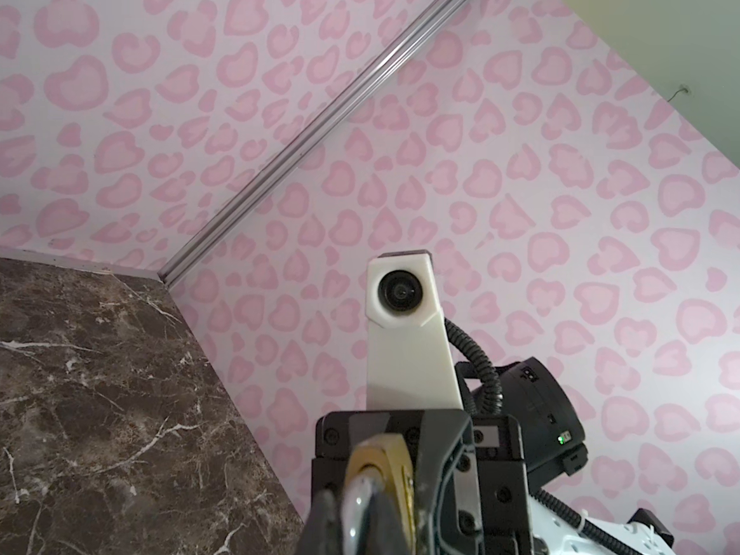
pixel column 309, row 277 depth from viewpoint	873 millimeters
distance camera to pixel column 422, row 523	146 millimeters
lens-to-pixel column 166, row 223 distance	798 millimeters
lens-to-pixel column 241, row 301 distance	900 millimeters
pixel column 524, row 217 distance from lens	799 millimeters
